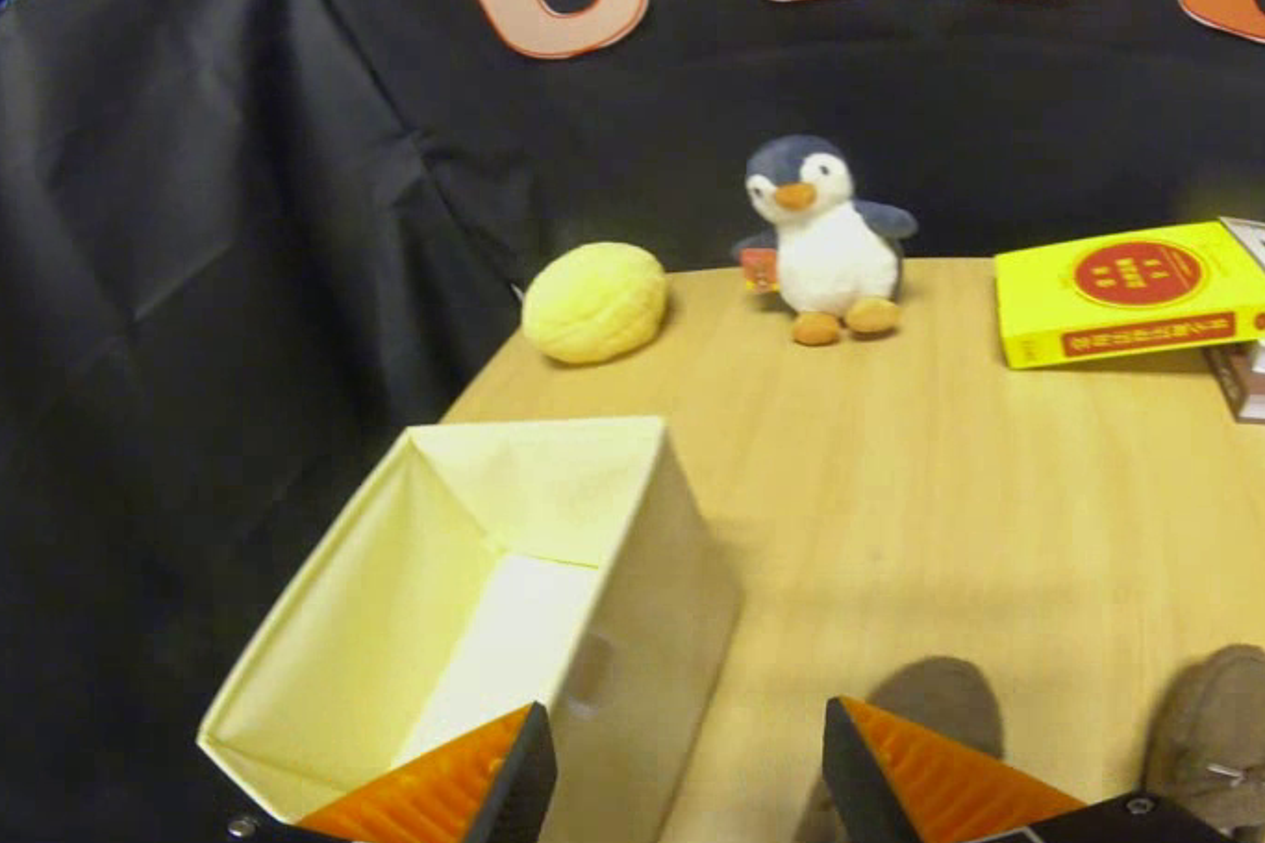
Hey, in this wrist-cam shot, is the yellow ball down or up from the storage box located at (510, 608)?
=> up
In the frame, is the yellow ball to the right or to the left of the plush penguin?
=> left
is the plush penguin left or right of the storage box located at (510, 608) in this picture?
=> right
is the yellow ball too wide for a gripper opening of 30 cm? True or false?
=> false
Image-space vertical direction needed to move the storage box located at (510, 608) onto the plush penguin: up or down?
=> up
